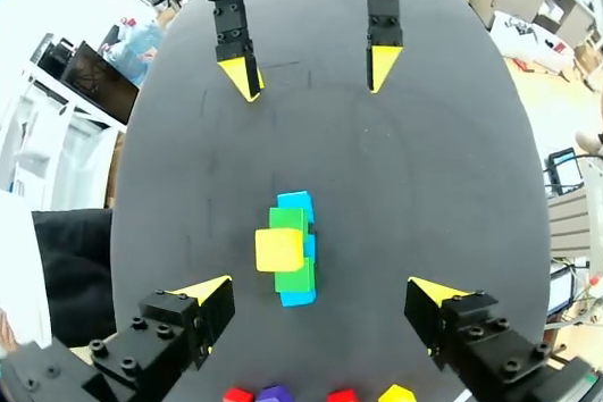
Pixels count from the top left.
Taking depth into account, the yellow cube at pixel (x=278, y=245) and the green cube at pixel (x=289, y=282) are 4.3 cm apart.
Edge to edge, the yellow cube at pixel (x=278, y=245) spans 3.5 cm.
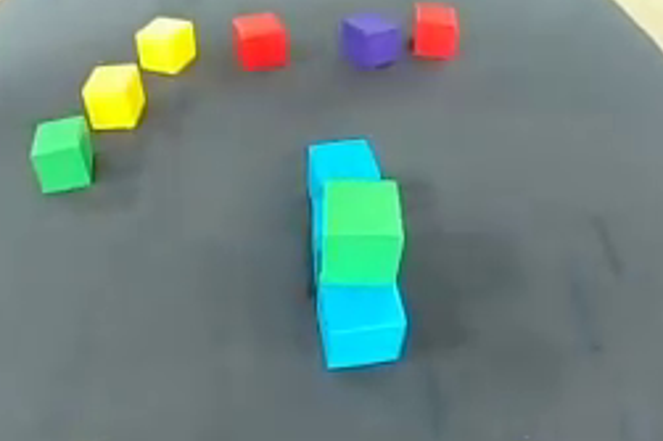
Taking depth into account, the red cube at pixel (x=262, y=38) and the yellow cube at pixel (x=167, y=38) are 6.7 cm apart.
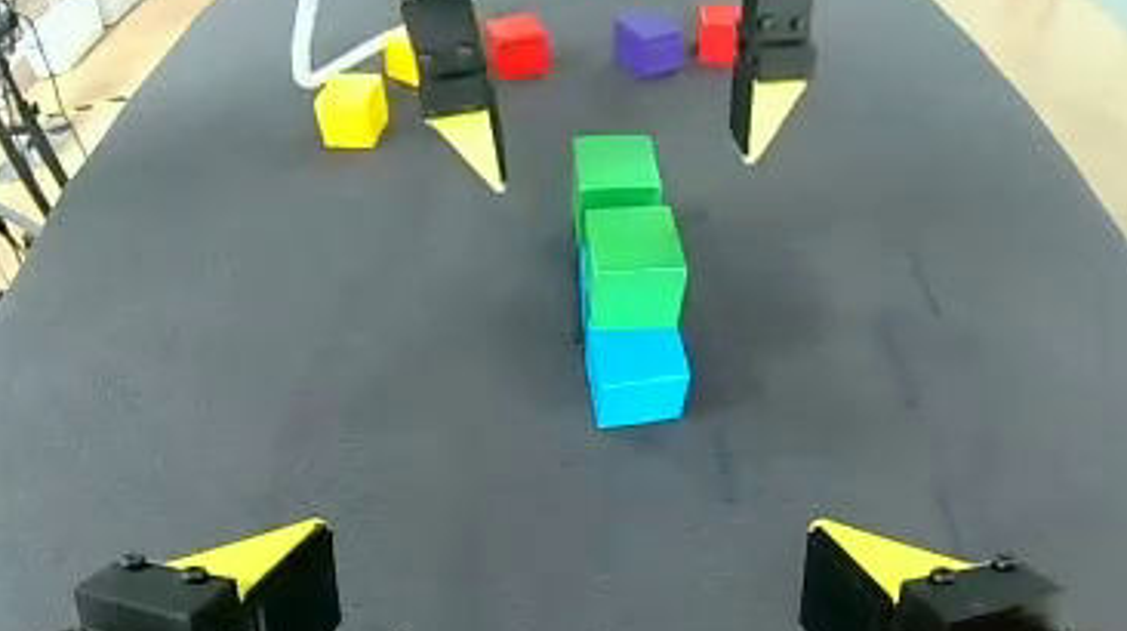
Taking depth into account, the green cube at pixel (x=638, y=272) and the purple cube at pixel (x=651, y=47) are 21.8 cm apart.
